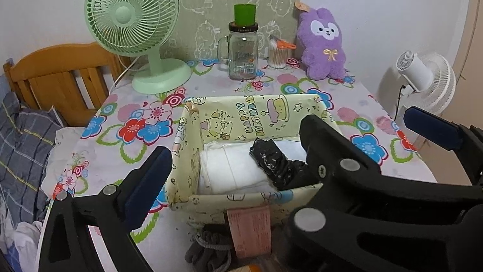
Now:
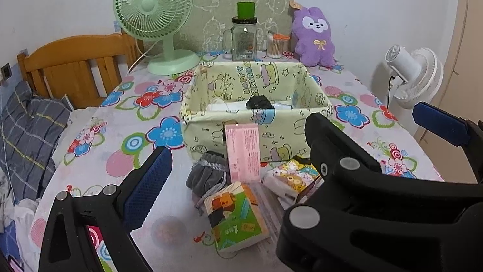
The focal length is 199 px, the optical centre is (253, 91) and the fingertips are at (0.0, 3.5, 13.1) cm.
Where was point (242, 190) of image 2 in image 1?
out of view
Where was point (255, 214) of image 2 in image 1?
out of view
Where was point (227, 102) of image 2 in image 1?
[225, 146]
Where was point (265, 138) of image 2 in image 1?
[277, 213]
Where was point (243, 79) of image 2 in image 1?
[245, 117]
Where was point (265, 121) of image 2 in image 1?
[278, 201]
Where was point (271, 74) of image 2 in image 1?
[280, 110]
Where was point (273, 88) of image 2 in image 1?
[282, 125]
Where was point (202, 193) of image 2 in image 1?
out of view
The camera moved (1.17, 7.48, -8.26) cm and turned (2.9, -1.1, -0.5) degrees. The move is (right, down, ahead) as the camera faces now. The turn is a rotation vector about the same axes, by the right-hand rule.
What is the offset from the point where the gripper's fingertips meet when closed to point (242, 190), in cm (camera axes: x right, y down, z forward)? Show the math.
Match in image 1: out of view, so can't triangulate
Depth by eye ≈ 20.1 cm
Right of the camera ≈ -1.2 cm
Down from the camera ≈ 11.0 cm
Offset = (right, down, depth) - fingertips = (-1.2, 11.0, 20.1) - (0.0, 3.5, 13.1) = (-1.2, 7.5, 7.0) cm
Would the fingertips close on that exact spot? no
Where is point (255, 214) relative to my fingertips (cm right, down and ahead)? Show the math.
Match in image 1: out of view, so can't triangulate
Depth by eye ≈ 17.7 cm
Right of the camera ≈ 0.2 cm
Down from the camera ≈ 12.6 cm
Offset = (right, down, depth) - fingertips = (0.2, 12.6, 17.7) - (0.0, 3.5, 13.1) = (0.2, 9.1, 4.6) cm
Would the fingertips close on that exact spot? no
